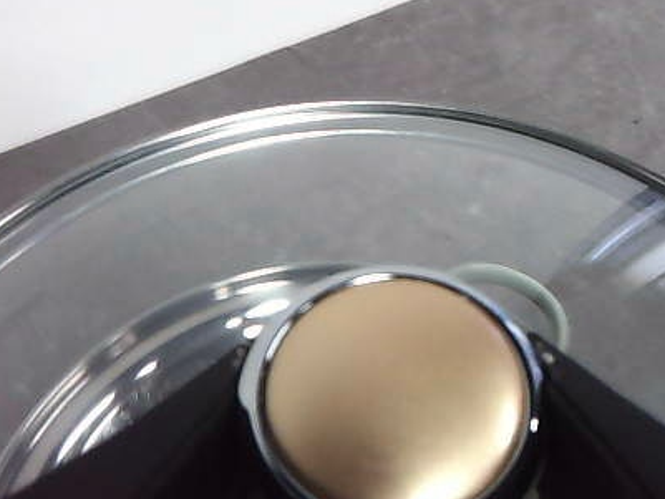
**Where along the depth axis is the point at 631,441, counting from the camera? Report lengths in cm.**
The camera is 9.1 centimetres from the point at 631,441.

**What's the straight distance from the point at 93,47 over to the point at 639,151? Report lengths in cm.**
~46.4 centimetres

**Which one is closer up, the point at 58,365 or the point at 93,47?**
The point at 58,365 sits closer.

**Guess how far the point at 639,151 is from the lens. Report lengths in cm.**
It's roughly 61.2 centimetres from the lens.

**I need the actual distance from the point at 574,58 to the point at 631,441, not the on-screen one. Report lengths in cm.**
Just about 68.2 centimetres.

